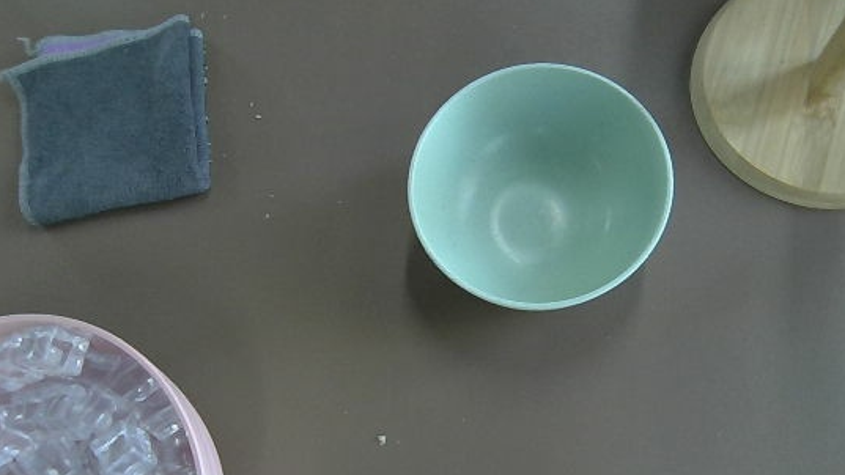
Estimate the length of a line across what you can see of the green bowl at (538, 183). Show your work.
Physical span ≈ 13.4 cm
Edges: (408, 187), (672, 187)
Span in pixels = 672 − 408 = 264 px
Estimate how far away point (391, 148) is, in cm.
45.0
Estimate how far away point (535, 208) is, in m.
0.417
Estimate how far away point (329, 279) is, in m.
0.439
